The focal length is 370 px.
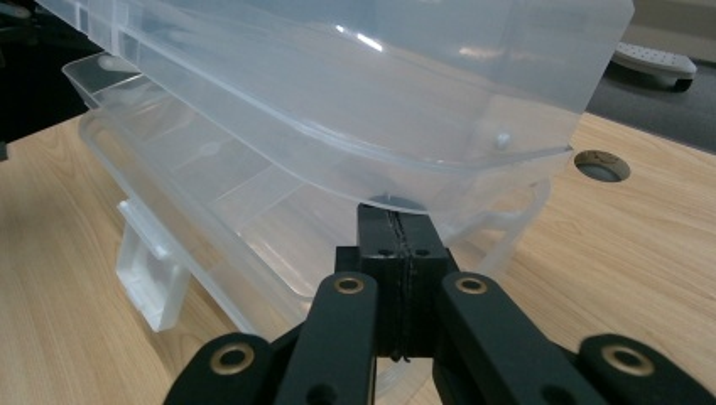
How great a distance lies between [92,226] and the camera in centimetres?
34.9

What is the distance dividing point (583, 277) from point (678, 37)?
120.3cm

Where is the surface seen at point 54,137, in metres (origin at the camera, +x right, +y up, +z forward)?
(-0.387, 0.085, 0.467)

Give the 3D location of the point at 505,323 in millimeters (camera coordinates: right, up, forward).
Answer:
(25, -20, 62)

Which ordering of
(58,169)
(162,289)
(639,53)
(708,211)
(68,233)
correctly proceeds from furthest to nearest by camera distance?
(639,53) → (58,169) → (68,233) → (708,211) → (162,289)

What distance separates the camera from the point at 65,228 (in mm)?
350

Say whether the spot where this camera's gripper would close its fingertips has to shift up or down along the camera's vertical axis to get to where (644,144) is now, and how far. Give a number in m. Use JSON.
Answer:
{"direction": "up", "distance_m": 0.071}

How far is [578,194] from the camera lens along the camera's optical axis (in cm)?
33.8

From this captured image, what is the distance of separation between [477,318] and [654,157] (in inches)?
16.44

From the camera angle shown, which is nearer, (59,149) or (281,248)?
(281,248)

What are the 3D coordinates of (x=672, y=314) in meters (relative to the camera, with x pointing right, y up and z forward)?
(0.220, -0.078, 0.253)

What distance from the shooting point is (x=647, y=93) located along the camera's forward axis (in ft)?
4.85

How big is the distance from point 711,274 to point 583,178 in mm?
121

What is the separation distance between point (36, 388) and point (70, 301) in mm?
67

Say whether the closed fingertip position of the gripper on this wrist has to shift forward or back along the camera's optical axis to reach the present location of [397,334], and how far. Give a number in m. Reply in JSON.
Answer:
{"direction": "back", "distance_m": 0.028}

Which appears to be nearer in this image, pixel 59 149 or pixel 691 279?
pixel 691 279

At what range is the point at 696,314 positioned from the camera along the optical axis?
25.2cm

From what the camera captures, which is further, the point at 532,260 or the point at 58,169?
the point at 58,169

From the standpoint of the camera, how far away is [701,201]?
0.32 meters

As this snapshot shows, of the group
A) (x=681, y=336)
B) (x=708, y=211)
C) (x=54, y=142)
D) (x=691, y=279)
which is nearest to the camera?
(x=681, y=336)

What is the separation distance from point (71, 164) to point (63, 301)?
0.20 metres

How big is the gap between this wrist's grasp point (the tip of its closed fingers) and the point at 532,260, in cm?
22.5

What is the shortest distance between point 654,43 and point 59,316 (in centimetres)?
149.9

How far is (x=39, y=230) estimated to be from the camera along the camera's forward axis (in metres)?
0.35

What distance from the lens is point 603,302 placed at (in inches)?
10.34

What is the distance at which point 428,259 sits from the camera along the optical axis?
3.24 inches

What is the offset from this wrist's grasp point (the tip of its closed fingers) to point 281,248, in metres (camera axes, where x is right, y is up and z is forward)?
(-0.072, -0.030, 0.193)
